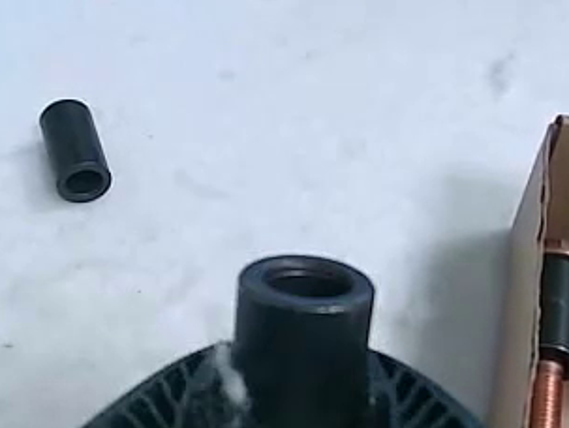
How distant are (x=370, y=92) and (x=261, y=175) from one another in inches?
2.52

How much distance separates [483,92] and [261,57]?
3.54 inches

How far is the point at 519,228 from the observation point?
0.875 feet

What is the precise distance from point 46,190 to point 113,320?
0.193 ft

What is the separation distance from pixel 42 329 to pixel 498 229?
15.2 centimetres

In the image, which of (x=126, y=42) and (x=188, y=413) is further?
(x=126, y=42)

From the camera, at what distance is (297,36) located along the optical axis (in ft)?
1.158

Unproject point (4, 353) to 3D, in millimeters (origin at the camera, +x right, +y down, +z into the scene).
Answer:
(-79, 40, 243)

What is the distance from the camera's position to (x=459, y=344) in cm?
25.5

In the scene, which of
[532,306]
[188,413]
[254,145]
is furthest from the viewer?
[254,145]

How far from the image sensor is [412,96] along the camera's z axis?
0.333 m

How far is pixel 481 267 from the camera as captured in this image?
0.907ft

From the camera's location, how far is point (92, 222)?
27.8cm

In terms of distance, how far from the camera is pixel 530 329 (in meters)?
0.205

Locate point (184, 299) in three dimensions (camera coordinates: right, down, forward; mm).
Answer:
(-30, 26, 260)

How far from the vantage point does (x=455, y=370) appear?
24.9cm

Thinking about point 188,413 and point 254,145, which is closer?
point 188,413

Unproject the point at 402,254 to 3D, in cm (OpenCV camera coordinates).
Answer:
(3.9, 1.3, 27.8)

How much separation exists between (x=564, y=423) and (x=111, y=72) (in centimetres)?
20.7

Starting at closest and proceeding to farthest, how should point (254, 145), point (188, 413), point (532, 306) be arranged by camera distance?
point (188, 413)
point (532, 306)
point (254, 145)

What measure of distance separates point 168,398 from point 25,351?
0.445 ft

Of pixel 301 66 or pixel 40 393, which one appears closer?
pixel 40 393

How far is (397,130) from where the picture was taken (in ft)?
1.046
